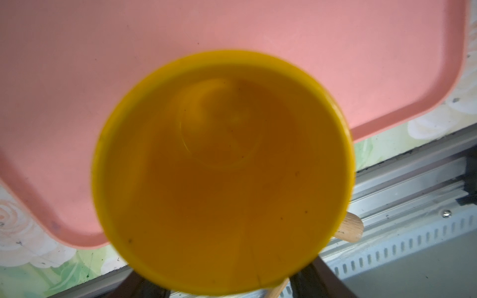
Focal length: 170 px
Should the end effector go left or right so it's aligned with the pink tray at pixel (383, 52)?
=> right
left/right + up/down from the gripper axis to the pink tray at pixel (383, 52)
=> right by 12.3 cm, up by 8.9 cm
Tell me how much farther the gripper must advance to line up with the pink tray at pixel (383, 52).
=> 9.1 cm
